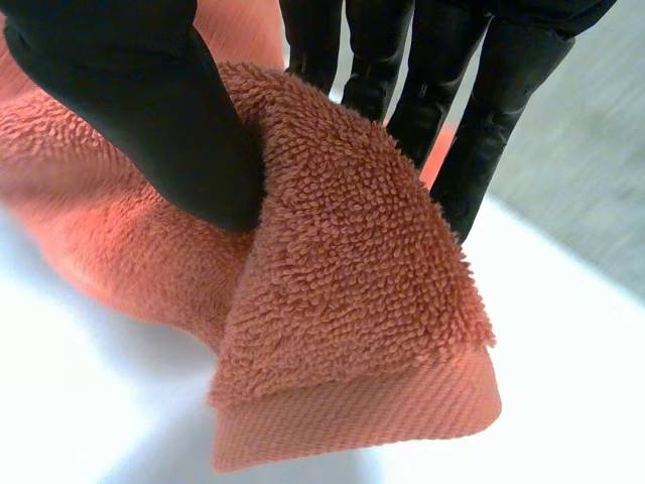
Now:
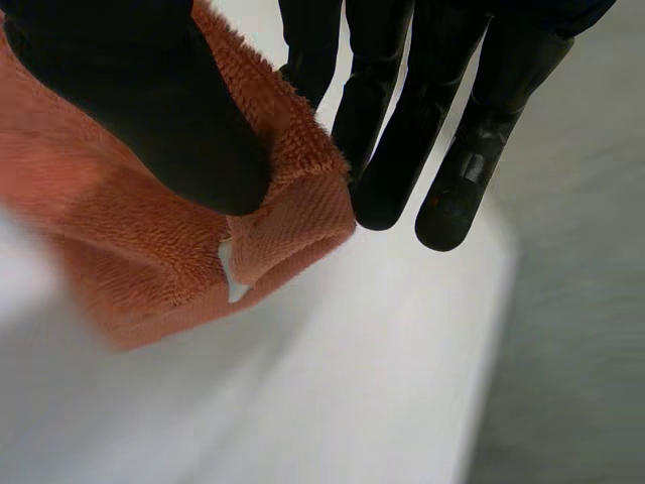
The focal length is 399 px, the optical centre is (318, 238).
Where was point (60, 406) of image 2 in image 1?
out of view
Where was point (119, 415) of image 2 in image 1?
out of view
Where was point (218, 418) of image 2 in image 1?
out of view
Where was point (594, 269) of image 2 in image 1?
out of view
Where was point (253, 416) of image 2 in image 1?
out of view
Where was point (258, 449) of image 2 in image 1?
out of view
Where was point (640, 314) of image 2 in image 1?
out of view
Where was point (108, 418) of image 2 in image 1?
out of view
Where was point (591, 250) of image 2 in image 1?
out of view
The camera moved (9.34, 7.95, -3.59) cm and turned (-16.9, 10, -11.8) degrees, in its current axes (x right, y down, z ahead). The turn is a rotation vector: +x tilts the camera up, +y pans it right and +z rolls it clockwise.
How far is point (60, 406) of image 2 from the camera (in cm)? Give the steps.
Match in image 1: out of view, so can't triangulate
Depth ≈ 18.4 cm
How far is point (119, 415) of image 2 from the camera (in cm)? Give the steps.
Match in image 1: out of view, so can't triangulate
Depth ≈ 19.7 cm
